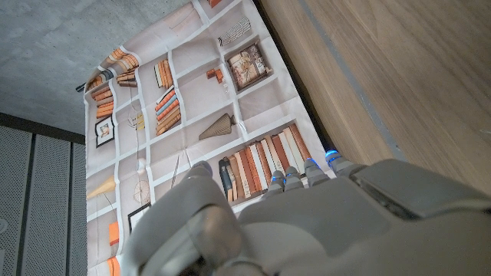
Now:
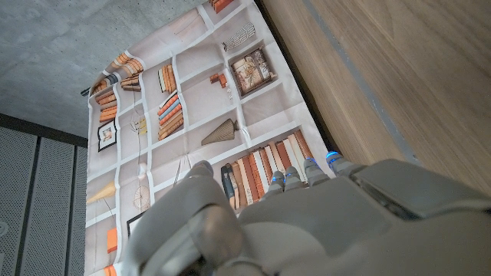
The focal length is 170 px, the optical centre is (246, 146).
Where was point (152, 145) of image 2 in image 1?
[150, 140]
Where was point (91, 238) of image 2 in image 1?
[93, 231]
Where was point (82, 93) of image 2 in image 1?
[77, 89]
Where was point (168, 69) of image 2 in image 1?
[164, 64]
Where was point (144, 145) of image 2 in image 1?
[142, 140]
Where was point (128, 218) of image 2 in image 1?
[129, 211]
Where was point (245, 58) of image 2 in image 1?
[241, 53]
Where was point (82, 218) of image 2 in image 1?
[82, 214]
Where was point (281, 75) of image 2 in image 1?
[277, 70]
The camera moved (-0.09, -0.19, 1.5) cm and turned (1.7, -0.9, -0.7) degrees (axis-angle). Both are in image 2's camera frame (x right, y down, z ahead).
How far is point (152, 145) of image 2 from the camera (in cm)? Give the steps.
In image 1: (150, 140)
Lens distortion: small
With the camera's turn undone = (150, 140) rotated by (-1.7, 0.9, 0.7) degrees = (154, 144)
Disparity in x = 154 − 152 = 2 px, too small to triangulate
Estimated depth ≈ 62.0 cm
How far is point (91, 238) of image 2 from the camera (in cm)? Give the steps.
In image 1: (93, 231)
Lens distortion: small, but non-square pixels can throw off triangulation
Estimated depth ≈ 57.7 cm
